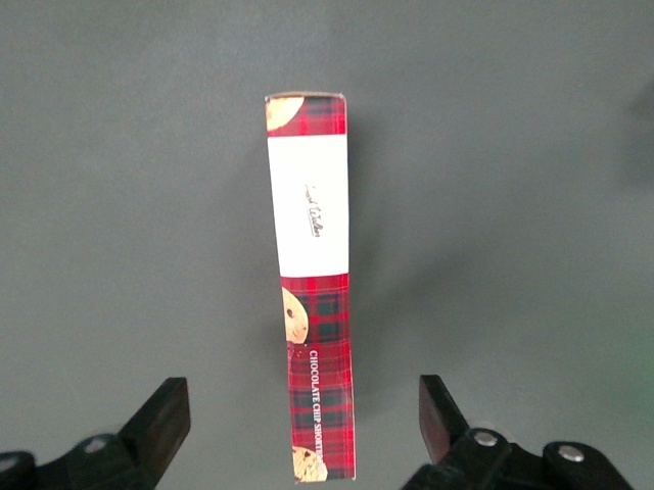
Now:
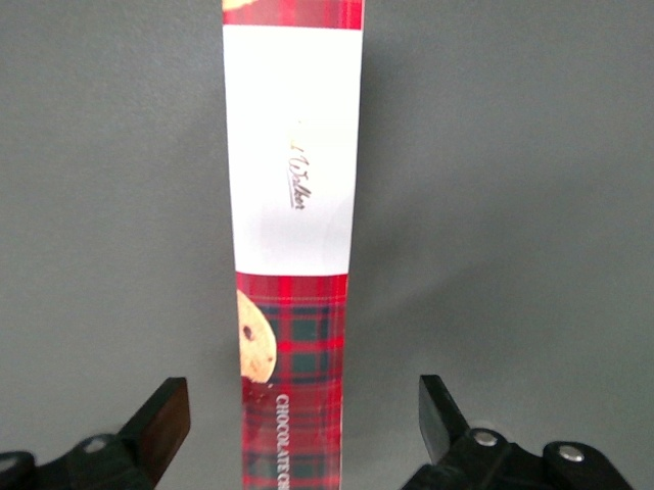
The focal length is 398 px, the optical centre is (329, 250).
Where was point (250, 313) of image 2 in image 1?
[291, 301]
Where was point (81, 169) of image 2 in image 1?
[156, 213]
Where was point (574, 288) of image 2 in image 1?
[514, 271]
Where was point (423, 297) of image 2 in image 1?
[405, 286]
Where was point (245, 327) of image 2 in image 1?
[288, 309]
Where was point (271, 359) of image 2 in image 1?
[305, 328]
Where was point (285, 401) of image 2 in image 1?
[315, 354]
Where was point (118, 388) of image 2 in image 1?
[186, 368]
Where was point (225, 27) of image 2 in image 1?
[269, 138]
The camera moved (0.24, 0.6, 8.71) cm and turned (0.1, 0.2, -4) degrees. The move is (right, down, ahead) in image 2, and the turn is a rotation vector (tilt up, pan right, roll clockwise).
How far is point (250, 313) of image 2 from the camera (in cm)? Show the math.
Match in image 1: (291, 301)
Lens distortion: small
Corrected for the turn = (291, 301) rotated by (-0.1, -0.2, 4) degrees = (286, 299)
Parallax in x = 286 - 250 = 36 px
Pixels from centre = 286 - 329 = -43 px
Depth = (focal length × move right - pixels from centre × move ahead) / parallax = (398 × 0.24 - (-43) × 8.71) / 36 = (95.52 - (-374.53)) / 36 = 470.05 / 36 = 13.1 cm
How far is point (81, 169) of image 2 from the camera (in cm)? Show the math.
Match in image 1: (156, 213)
Lens distortion: small
Corrected for the turn = (156, 213) rotated by (-0.1, -0.2, 4) degrees = (157, 202)
Parallax in x = 157 - 81 = 76 px
Pixels from centre = 157 - 329 = -172 px
Depth = (focal length × move right - pixels from centre × move ahead) / parallax = (398 × 0.24 - (-172) × 8.71) / 76 = (95.52 - (-1498.12)) / 76 = 1593.64 / 76 = 21.0 cm
